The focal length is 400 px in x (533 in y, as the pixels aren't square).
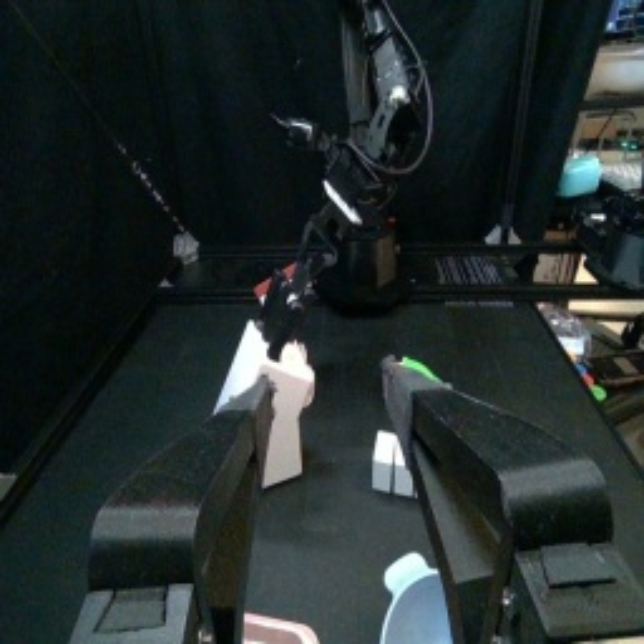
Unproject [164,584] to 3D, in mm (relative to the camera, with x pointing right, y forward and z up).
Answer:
(-28, 69, -34)

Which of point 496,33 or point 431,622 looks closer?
point 431,622

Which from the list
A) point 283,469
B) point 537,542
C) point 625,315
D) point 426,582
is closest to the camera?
point 537,542

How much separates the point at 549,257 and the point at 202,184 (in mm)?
889

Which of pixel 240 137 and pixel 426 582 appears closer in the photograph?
pixel 426 582

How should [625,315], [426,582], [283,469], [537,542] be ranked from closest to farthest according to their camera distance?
[537,542] → [426,582] → [283,469] → [625,315]

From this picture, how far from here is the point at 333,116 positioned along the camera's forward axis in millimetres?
957

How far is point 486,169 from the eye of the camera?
965 mm

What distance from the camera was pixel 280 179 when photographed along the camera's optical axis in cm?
102.9

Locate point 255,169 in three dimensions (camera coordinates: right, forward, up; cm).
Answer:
(-17.6, 101.8, 30.1)

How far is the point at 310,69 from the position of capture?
926 mm

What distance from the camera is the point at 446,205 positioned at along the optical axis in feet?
3.279

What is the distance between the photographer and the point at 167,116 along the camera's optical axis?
97.3 centimetres

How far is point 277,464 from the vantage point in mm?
503

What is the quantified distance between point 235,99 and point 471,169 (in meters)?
0.590

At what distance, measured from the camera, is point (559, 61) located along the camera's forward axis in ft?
2.853

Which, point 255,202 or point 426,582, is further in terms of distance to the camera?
point 255,202

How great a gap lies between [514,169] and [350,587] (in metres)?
0.840

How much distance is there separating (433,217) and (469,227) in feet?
0.311

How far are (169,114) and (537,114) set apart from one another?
0.885 m

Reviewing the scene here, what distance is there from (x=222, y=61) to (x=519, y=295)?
77.7cm

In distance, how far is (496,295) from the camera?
818 millimetres

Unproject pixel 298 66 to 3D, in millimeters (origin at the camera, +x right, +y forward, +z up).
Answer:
(-59, 924, 457)
